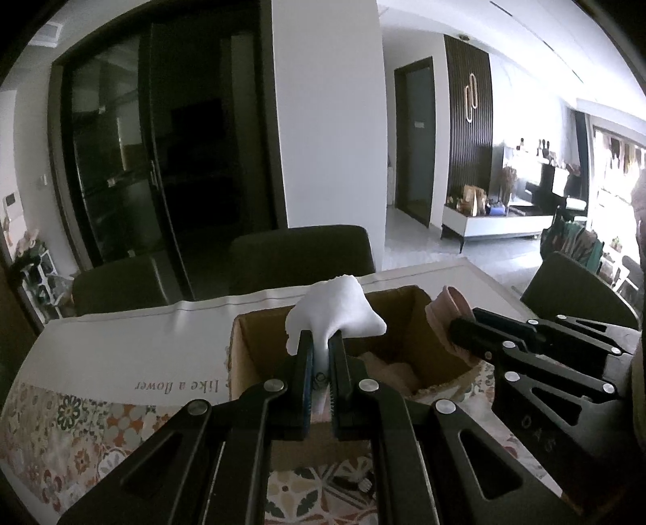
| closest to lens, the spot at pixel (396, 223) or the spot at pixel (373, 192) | spot at pixel (373, 192) |
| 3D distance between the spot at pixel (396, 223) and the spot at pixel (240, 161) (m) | 2.2 |
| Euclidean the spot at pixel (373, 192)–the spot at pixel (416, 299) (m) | 1.2 |
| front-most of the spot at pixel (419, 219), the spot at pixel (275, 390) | spot at pixel (275, 390) |
